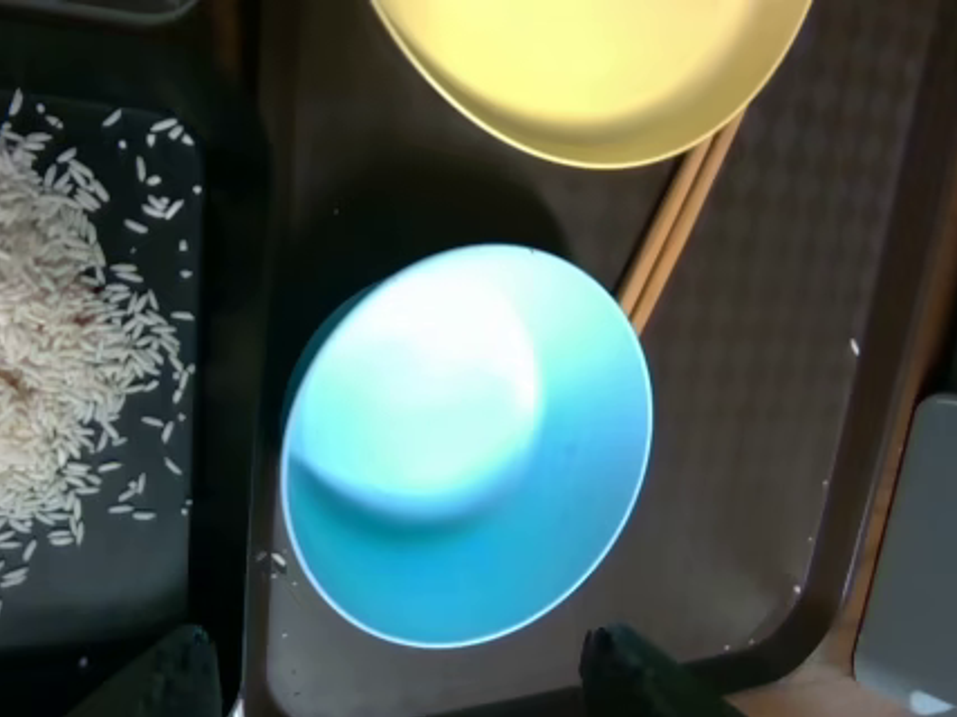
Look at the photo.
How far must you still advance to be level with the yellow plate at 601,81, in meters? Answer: 0.197
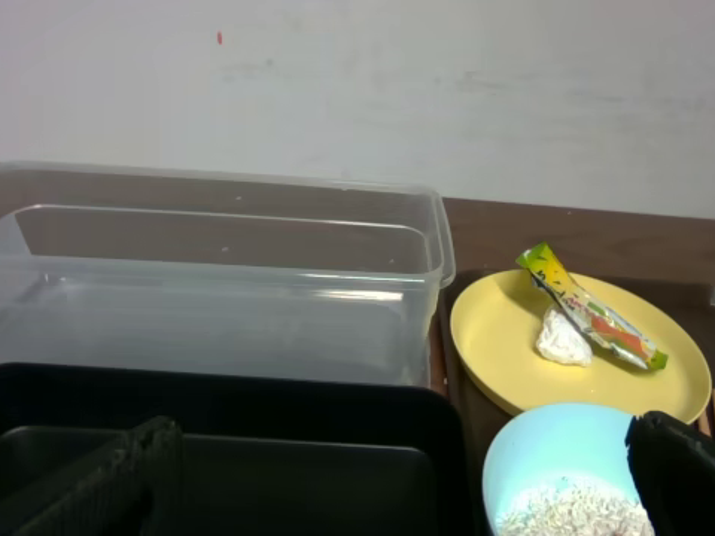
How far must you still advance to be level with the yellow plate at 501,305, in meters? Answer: 0.281
